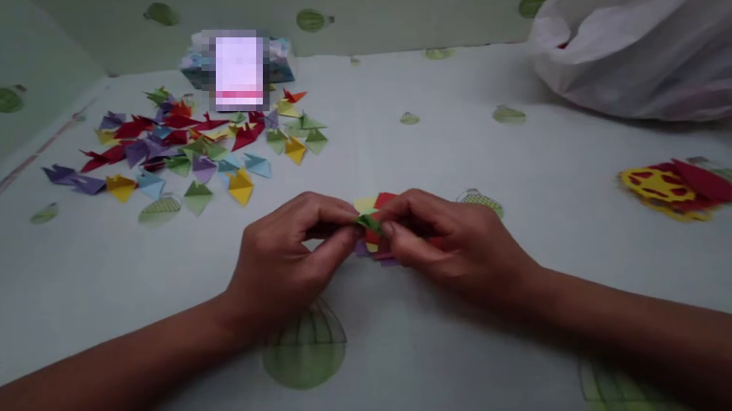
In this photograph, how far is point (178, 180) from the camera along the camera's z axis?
1.170 feet

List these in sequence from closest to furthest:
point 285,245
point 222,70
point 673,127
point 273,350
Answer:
point 285,245, point 273,350, point 673,127, point 222,70

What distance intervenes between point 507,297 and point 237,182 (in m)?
0.29

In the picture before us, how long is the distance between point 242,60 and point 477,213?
1.610 feet

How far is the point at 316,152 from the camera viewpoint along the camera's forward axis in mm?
368

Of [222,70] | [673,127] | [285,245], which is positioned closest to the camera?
[285,245]

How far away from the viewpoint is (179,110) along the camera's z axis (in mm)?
414

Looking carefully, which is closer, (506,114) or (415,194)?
(415,194)

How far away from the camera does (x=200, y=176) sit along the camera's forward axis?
35.6 cm

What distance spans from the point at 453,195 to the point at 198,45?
0.50 metres

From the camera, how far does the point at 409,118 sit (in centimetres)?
40.5

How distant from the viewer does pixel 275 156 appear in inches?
14.57

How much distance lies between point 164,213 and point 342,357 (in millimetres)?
257

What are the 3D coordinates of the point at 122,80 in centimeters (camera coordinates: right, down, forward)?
(-47.3, -31.5, 50.2)

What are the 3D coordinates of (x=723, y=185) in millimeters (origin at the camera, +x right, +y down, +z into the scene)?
(359, -29, 319)

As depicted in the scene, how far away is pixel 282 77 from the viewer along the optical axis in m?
0.45

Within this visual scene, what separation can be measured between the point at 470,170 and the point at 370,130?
0.15 metres

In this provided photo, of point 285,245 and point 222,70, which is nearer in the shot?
point 285,245

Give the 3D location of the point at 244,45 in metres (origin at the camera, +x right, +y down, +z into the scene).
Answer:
(-0.205, -0.354, 0.433)

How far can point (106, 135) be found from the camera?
15.58 inches

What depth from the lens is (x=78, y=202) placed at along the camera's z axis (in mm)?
341

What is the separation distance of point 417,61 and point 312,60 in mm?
195
